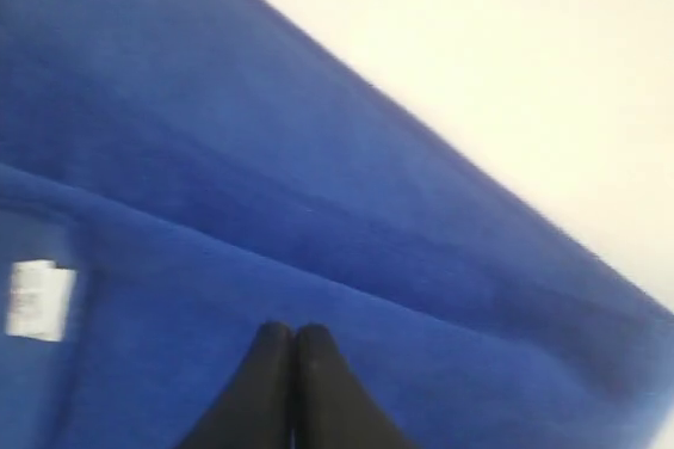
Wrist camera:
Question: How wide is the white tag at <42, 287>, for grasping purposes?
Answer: about 21mm

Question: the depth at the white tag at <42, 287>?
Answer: about 215mm

